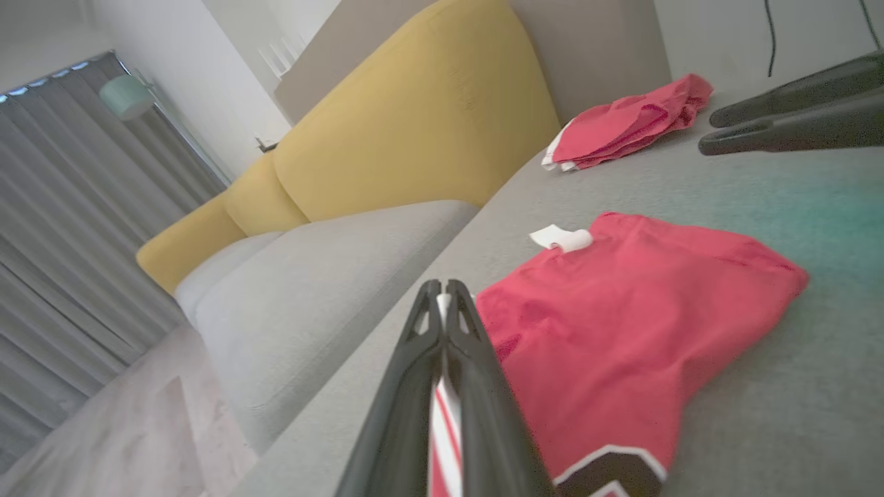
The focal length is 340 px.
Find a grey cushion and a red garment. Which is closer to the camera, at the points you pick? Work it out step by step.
Grey cushion: at (293, 309), depth ≈ 58.1 cm
Red garment: at (621, 318), depth ≈ 17.3 cm
Comparison: 17.3 < 58.1
Answer: red garment
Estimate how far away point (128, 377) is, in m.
2.27
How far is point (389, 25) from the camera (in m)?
0.93
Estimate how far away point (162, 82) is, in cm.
225.9
